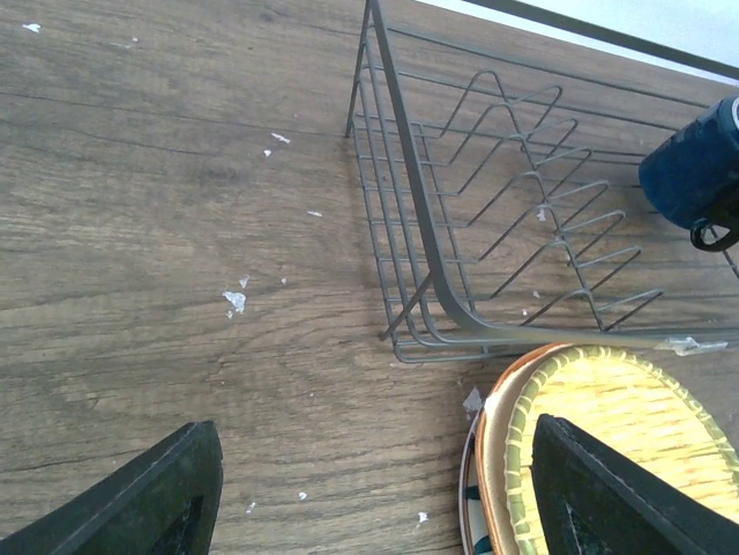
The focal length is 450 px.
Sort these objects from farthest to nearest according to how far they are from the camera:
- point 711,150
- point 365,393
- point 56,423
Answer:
point 711,150 > point 365,393 > point 56,423

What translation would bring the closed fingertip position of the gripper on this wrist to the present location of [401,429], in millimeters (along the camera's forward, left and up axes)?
(174, -16, -53)

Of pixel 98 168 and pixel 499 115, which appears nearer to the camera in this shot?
pixel 98 168

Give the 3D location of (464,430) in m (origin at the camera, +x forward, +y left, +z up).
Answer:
(0.282, -0.057, -0.093)

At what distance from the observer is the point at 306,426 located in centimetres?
25.1

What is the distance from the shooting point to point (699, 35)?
60.5cm

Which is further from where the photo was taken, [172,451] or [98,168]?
[98,168]

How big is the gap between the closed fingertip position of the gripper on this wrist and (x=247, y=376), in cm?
17.5

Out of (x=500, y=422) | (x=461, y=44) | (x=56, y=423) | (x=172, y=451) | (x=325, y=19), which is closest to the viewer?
(x=172, y=451)

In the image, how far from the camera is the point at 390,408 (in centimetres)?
27.3

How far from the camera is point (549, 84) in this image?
0.51 meters

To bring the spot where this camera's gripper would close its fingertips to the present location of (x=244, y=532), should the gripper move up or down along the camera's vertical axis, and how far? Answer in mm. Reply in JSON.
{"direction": "down", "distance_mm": 87}

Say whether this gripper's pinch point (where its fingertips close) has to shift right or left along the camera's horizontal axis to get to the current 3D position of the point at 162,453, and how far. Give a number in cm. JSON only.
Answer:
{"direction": "left", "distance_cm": 3.5}

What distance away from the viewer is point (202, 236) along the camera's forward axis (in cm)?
28.4

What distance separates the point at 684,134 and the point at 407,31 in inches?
10.92

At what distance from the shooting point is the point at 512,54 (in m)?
0.52

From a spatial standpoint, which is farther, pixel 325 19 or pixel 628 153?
pixel 628 153

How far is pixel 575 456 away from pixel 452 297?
0.367 feet

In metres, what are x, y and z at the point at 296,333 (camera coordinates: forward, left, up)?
(0.275, 0.047, -0.032)

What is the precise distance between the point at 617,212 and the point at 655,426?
22.6 cm

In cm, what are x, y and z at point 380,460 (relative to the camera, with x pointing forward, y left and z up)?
(25.6, -0.4, -10.2)

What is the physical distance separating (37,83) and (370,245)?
24.4cm

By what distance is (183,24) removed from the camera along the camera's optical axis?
363 millimetres

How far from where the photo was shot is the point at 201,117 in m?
0.33

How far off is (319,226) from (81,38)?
221 millimetres

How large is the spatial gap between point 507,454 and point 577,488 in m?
0.19

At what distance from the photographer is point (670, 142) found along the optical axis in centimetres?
39.0
